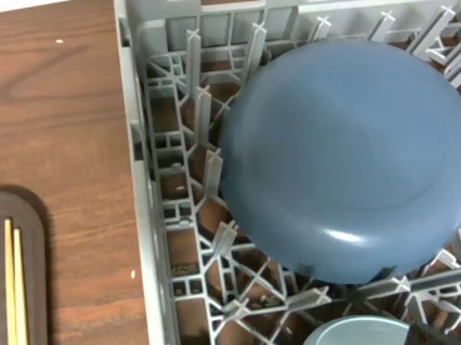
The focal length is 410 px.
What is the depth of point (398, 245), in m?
0.268
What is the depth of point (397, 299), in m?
0.341
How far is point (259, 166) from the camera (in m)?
0.286
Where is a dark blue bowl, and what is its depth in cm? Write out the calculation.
Pixel: (351, 144)
Endpoints: (350, 40), (350, 283)
Apparent span = 283 - 40 = 243 px
Actual span ≈ 18.2 cm
Distance = focal length * actual span / apparent span = 410 * 18.2 / 243 = 30.7 cm
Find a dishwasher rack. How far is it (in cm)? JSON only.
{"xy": [237, 311], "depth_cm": 32.8}
